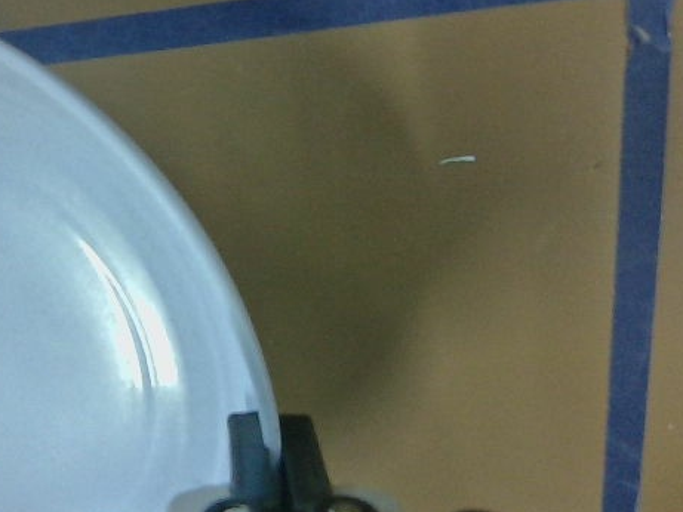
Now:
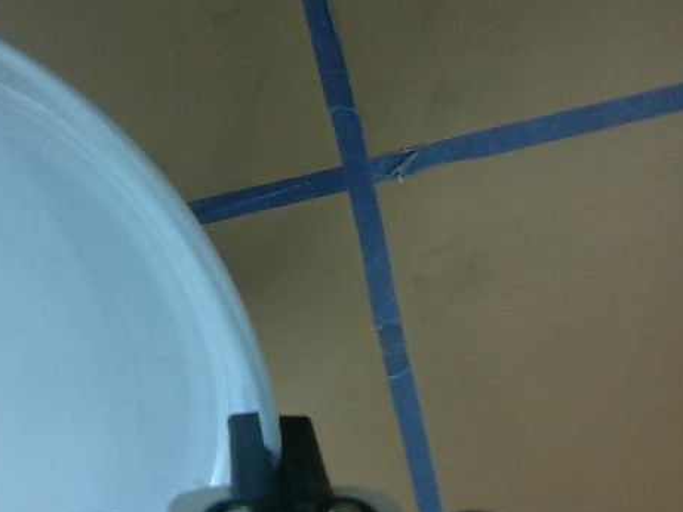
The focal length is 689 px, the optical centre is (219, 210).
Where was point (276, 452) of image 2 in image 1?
on the gripper
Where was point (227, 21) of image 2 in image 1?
out of view
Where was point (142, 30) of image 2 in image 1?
out of view
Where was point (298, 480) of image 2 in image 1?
on the gripper
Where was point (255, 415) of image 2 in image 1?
on the gripper
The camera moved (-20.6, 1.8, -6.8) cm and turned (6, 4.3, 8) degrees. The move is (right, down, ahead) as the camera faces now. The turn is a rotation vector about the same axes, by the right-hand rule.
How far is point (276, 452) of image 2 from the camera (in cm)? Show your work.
In image 1: it moves with the camera, so can't triangulate
Depth by eye ≈ 14.1 cm
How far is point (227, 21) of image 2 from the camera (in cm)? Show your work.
In image 1: out of view, so can't triangulate
Depth by eye ≈ 25.0 cm
